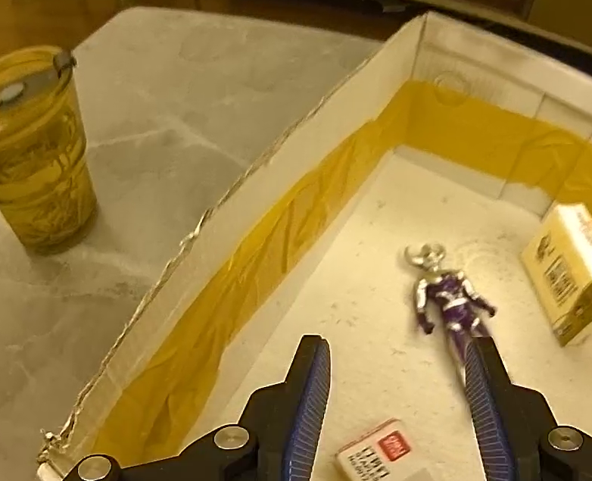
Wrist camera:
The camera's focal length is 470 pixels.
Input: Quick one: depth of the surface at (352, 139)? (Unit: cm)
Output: around 24.2 centimeters
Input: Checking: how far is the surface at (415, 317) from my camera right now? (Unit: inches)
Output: around 10.4 inches
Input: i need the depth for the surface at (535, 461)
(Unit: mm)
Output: around 66 millimeters
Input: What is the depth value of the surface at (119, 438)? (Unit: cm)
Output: around 14.3 centimeters
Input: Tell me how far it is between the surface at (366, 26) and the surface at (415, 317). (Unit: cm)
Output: around 139.0 centimeters
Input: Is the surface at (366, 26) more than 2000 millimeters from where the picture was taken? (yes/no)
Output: no
